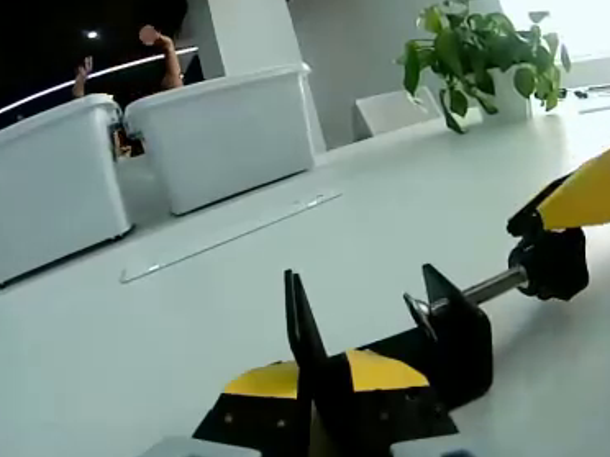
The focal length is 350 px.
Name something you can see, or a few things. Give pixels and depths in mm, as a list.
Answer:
- clamp fixture [441,339]: 102 mm
- potted plant [482,51]: 579 mm

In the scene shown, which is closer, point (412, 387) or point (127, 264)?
point (412, 387)

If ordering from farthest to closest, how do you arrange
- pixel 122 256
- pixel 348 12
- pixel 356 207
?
1. pixel 348 12
2. pixel 122 256
3. pixel 356 207

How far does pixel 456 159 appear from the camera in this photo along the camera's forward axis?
0.452 meters

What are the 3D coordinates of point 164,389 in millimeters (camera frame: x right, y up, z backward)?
(-71, -83, -153)

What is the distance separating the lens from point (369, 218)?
324 mm

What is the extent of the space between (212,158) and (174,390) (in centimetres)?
57.9

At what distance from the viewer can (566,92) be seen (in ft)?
2.783

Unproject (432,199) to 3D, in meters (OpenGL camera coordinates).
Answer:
(0.124, 0.027, -0.321)

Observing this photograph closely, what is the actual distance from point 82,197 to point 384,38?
2989mm

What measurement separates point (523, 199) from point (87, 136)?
665mm

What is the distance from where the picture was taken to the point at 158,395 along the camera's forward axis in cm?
14.8

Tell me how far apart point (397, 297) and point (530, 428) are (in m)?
0.109

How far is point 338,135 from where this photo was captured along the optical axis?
3.970 metres

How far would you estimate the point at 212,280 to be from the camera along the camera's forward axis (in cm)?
28.6

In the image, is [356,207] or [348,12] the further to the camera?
[348,12]

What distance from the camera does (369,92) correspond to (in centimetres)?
322.5

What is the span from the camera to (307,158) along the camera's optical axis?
78.1 cm
